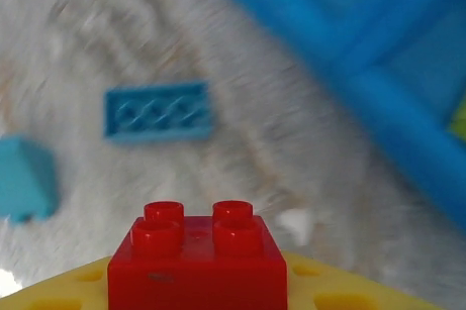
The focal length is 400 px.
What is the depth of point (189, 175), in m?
0.247
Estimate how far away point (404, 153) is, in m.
0.208
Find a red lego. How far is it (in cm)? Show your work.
Pixel: (197, 283)
Opposite edges: (108, 283), (286, 283)
Size in the image = 286 - 108 = 178 px
Real size ≈ 3.1 cm
Distance = focal length * real size / size in the image = 400 * 3.1 / 178 = 7.0 cm
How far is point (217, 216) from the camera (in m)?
0.090
